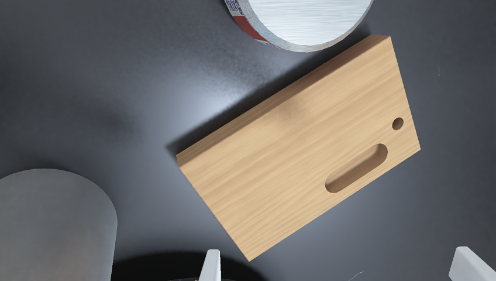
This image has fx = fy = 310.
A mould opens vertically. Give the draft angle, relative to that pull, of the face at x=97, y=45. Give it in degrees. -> 90
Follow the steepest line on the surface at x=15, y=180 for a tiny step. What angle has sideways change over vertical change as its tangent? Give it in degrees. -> 1
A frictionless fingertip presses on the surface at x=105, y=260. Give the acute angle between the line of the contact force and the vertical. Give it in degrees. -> 90
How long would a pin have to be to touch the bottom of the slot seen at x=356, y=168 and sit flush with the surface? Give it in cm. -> 0.9
